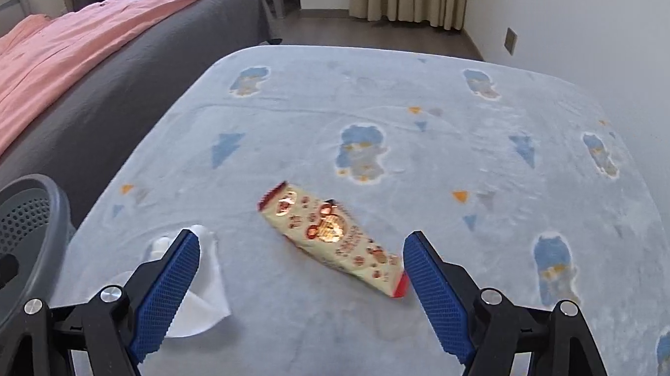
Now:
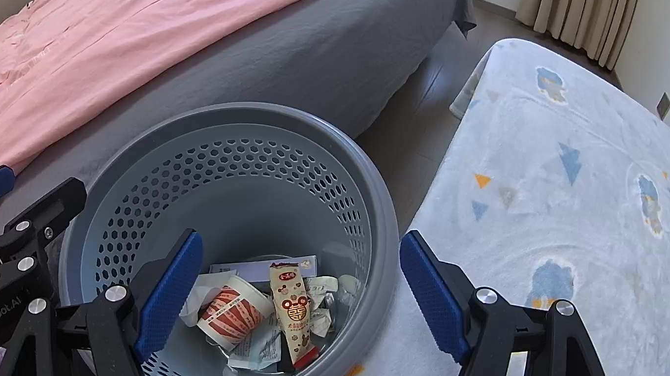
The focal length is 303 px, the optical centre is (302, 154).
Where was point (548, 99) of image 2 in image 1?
[233, 96]
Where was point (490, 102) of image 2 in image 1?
[165, 124]
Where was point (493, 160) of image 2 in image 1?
[142, 171]
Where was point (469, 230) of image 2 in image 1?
[107, 224]
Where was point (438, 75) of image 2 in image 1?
hidden
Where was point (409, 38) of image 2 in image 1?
[189, 79]
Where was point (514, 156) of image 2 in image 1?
[162, 162]
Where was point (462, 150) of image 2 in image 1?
[123, 170]
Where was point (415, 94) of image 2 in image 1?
hidden
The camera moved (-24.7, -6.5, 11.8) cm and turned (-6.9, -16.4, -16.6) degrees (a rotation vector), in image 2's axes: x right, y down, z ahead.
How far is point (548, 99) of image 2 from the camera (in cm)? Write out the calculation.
Match in image 1: (233, 96)
Lens distortion: too large to triangulate
Depth by eye ≈ 27.5 cm
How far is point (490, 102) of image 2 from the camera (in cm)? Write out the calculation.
Match in image 1: (165, 124)
Lens distortion: too large to triangulate
Depth by eye ≈ 27.7 cm
